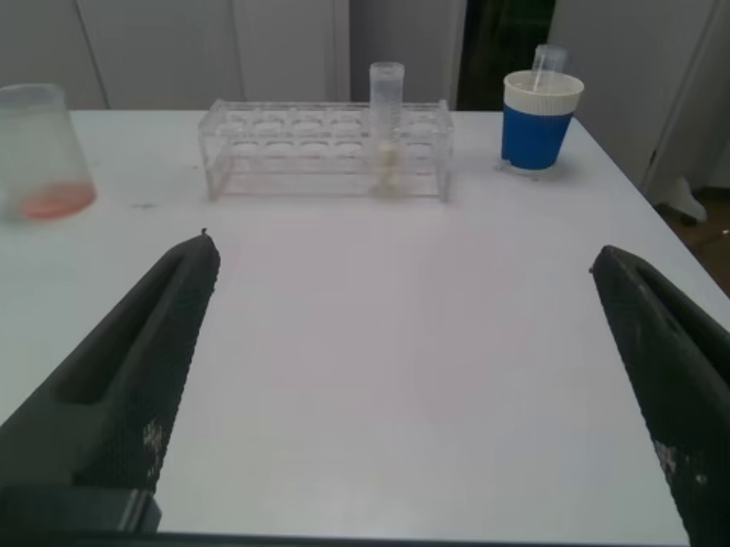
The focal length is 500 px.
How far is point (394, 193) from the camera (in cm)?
48.7
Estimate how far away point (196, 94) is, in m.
1.378
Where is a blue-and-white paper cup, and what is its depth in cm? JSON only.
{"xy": [539, 111], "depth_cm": 48.0}
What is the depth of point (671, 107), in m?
1.418
